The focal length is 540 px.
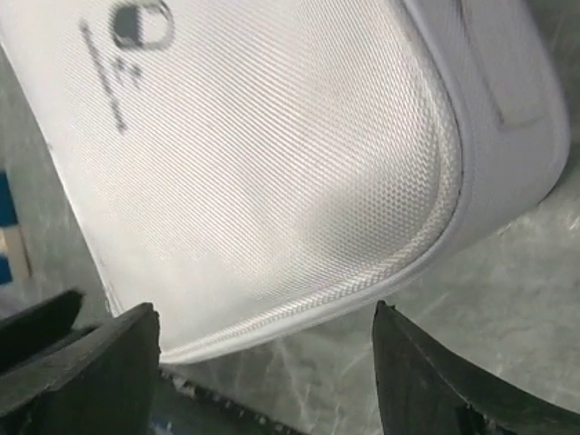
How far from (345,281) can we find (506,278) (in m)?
0.097

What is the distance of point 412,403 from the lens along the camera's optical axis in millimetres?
100

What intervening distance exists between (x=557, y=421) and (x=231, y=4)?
0.151 metres

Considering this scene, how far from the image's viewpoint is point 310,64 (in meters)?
0.161

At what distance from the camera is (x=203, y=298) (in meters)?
0.226

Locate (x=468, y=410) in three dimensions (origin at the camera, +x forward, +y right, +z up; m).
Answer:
(0.075, 0.025, -0.027)

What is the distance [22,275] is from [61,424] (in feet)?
2.022

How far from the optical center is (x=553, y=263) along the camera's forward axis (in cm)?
21.4

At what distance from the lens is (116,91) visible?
0.758 feet

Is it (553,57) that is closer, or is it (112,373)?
(112,373)

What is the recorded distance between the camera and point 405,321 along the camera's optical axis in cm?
12.5

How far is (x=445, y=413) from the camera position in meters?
0.080

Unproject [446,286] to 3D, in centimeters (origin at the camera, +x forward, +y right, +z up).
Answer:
(25.0, 7.2, -3.2)

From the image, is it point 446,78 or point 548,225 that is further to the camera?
point 548,225

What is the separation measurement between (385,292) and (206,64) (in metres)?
0.099

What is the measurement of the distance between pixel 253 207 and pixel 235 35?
0.057 meters

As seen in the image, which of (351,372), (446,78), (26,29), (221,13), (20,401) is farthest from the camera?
(351,372)

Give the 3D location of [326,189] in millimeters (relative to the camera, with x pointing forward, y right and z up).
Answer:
(167, 11, 8)

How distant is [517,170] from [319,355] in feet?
0.621

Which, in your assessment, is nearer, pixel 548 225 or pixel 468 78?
pixel 468 78

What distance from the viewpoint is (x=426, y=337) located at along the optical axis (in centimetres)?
11.4

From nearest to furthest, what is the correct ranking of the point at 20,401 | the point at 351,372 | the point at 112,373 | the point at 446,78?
1. the point at 20,401
2. the point at 112,373
3. the point at 446,78
4. the point at 351,372

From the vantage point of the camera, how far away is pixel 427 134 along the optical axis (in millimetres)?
141
